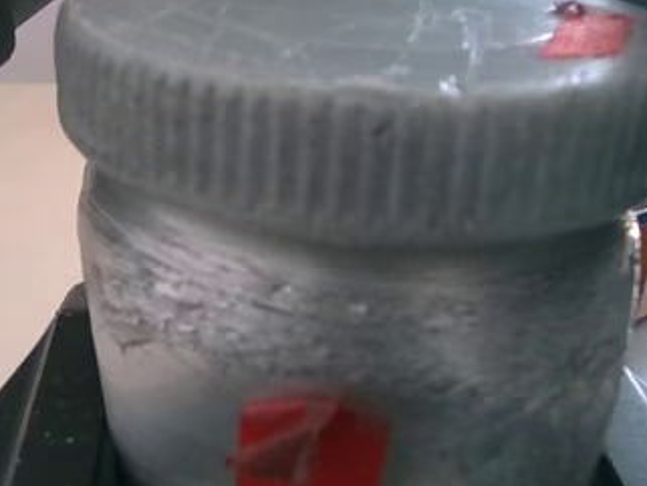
Q1. What is the depth value of the point at 504,432? A rough figure will do.
A1. ~2 inches

Q2. How far into the scene is the point at 605,446, counting from the camera? A rough figure will do.
A2. ~3 inches

Q3. From the camera, how far is the point at 61,458? A rough figure will do.
A3. ~2 inches

Q4. Q: distance between the point at 105,150 and the point at 605,446? A rough figure will do.
A4. ~2 inches

Q5. Estimate how far from the lens the point at 488,247 is. A rough figure will do.
A5. ~2 inches

Q6. Estimate how far from the lens the point at 480,436 is. A rough figure will do.
A6. ~2 inches

